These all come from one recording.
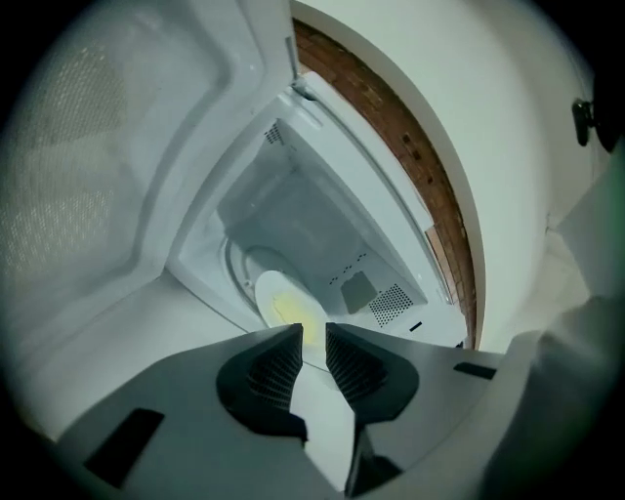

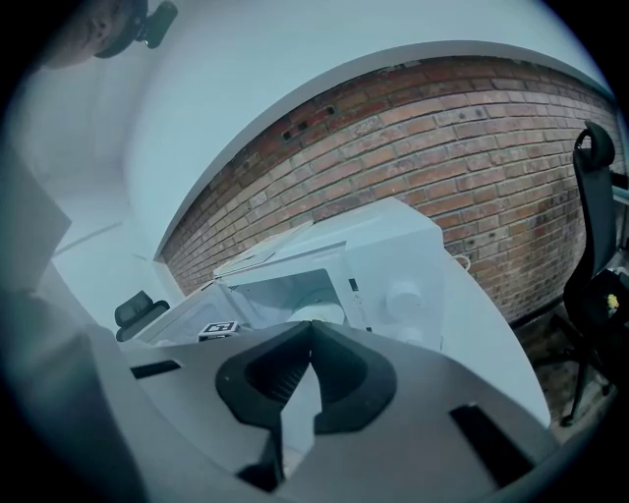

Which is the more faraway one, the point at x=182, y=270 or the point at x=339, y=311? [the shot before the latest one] the point at x=339, y=311
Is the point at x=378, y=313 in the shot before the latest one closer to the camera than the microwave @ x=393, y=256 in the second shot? no
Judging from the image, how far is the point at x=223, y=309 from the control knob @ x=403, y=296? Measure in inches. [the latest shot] approximately 15.1 inches
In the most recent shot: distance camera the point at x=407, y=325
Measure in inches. approximately 6.3 inches
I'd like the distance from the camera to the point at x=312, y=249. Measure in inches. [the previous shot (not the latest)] approximately 15.8 inches
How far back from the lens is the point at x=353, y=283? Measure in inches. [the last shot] approximately 8.0 inches
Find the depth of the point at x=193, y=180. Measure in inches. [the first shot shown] approximately 3.4 inches
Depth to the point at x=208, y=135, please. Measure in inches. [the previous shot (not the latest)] approximately 2.6 inches
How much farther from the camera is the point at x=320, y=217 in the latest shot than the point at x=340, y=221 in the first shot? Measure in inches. 8.8 inches
